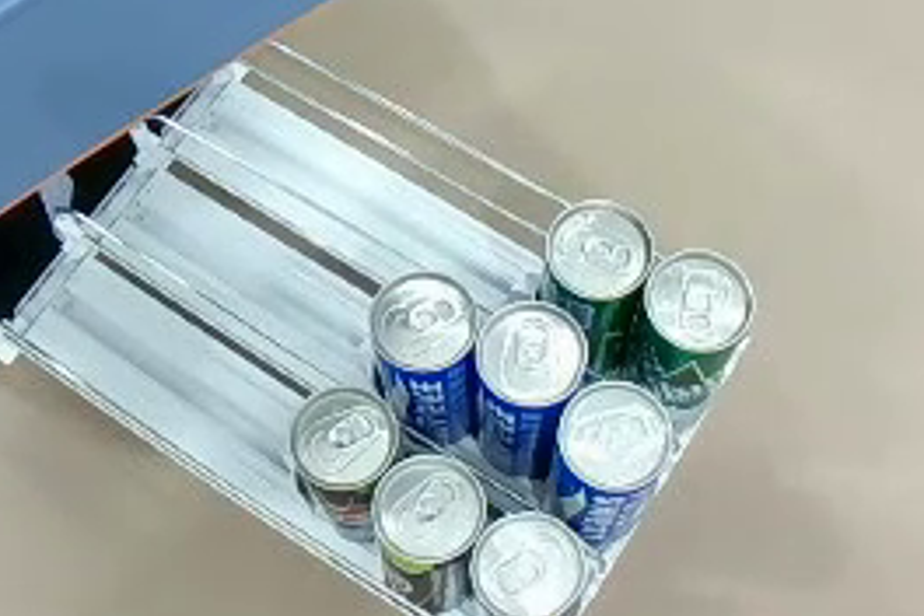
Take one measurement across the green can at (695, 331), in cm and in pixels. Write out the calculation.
Real size ≈ 5.0 cm
Endpoints: (643, 305), (737, 352)
Size in the image = sqrt((737 - 643)^2 + (352 - 305)^2) = 105 px
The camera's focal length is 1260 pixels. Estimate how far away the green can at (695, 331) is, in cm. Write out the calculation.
Depth = focal length * real size / size in the image = 1260 * 5.0 / 105 = 60.0 cm
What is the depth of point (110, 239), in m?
0.76
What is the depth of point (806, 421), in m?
0.69
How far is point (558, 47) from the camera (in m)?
0.80
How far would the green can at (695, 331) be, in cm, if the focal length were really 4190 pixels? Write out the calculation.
Depth = focal length * real size / size in the image = 4190 * 5.0 / 105 = 199.5 cm
